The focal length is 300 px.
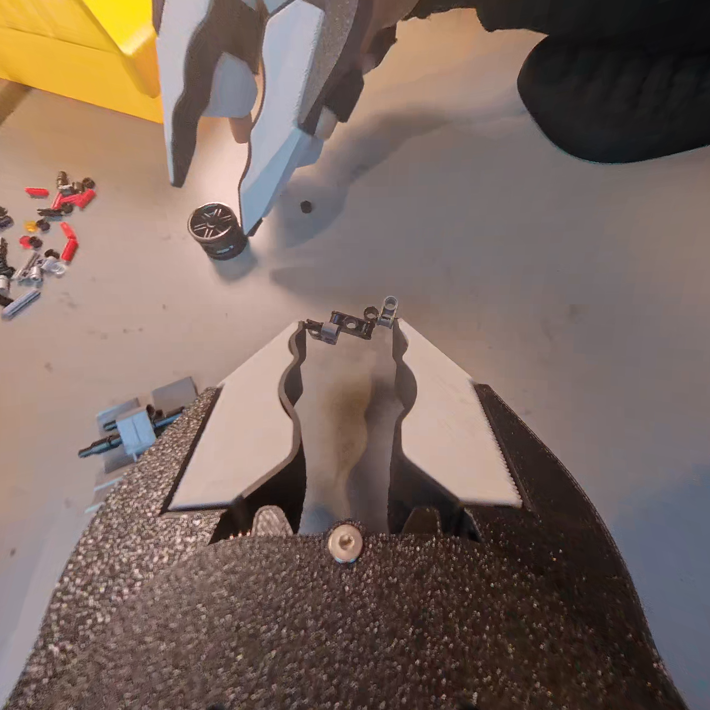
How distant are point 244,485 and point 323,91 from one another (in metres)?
0.160

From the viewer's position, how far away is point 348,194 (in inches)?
8.32

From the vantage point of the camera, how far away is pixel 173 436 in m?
0.077

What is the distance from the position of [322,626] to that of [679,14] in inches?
14.79

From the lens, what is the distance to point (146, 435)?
6.02 inches

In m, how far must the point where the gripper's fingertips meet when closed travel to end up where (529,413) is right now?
0.101

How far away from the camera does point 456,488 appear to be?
0.214 feet

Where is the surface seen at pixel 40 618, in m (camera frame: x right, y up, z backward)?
(-0.148, -0.124, -0.140)

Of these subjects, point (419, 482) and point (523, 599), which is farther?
point (419, 482)

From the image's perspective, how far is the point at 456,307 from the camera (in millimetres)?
177

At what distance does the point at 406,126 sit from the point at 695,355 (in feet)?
0.775

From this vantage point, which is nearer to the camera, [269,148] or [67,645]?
[67,645]

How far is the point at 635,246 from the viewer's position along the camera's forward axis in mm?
181

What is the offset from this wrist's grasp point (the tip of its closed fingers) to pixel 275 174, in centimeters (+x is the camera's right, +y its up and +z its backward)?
(-4.1, 7.9, -0.2)

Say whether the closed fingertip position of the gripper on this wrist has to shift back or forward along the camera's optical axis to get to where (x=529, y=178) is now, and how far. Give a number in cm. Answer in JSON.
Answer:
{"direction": "forward", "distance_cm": 5.1}

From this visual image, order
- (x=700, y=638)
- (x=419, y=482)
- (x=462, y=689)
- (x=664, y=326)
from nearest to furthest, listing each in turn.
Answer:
(x=462, y=689), (x=419, y=482), (x=700, y=638), (x=664, y=326)

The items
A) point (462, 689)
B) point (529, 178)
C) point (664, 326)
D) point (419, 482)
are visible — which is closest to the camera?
point (462, 689)

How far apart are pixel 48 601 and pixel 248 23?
0.301 meters

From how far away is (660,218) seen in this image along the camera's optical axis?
0.610ft

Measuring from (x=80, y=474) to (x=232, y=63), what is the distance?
238mm

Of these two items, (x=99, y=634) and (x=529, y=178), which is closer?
(x=99, y=634)

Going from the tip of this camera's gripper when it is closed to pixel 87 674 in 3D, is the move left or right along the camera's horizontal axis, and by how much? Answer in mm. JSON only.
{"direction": "left", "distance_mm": 35}

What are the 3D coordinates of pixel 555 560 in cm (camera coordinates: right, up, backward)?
(3.6, -3.7, -5.4)

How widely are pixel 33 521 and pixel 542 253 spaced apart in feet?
1.053

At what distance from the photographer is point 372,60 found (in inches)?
7.26

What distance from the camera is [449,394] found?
91 millimetres

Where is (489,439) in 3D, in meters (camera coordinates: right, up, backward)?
(0.035, -0.022, -0.077)
